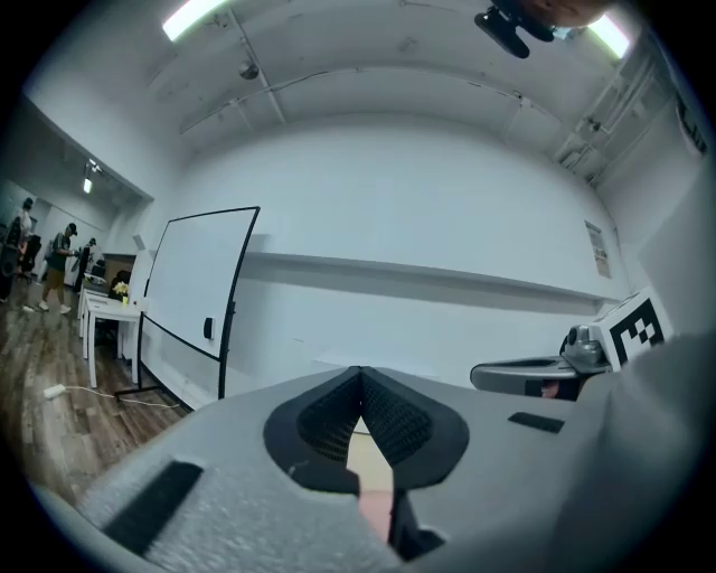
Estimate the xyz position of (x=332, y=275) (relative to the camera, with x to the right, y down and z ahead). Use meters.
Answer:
(-0.155, -0.054, 1.048)

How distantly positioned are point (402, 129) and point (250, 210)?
1.401 metres

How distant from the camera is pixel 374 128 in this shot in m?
1.167

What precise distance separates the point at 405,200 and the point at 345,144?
0.752 meters

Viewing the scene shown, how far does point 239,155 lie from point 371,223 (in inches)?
66.77

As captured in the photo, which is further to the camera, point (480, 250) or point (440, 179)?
point (440, 179)

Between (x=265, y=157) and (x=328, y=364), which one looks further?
(x=265, y=157)

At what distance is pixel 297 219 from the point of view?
3.256 ft

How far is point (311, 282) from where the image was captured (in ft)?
3.458

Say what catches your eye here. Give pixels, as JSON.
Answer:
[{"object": "whiteboard", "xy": [197, 296]}]

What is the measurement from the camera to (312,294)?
1.036 meters

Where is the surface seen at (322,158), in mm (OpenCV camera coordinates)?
(-269, -976, 1115)

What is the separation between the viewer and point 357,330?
3.151 feet

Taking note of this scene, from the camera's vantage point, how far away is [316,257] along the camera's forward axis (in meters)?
0.957

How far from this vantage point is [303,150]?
3.835 ft

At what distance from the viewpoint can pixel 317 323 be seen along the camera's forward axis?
99.2 cm

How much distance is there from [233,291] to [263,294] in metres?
0.304
